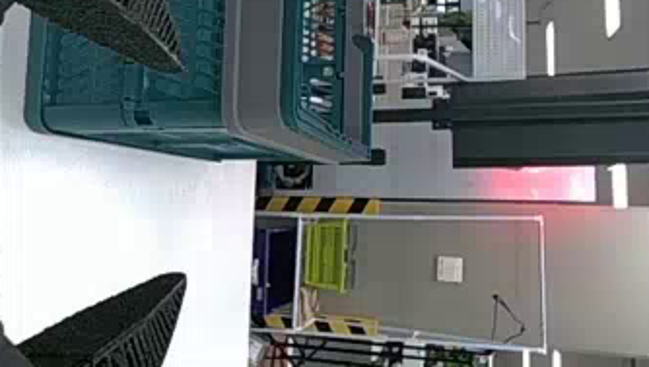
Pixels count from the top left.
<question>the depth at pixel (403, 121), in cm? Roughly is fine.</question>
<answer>I'd say 153 centimetres.</answer>
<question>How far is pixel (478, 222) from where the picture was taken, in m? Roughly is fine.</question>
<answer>2.13 metres.</answer>
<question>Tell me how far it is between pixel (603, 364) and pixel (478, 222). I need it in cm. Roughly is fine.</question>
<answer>The distance is about 217 centimetres.</answer>
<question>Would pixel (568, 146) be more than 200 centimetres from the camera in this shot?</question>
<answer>nope</answer>
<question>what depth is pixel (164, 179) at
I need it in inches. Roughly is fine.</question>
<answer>I'd estimate 22 inches.</answer>
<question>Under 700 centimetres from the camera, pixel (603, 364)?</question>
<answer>yep</answer>
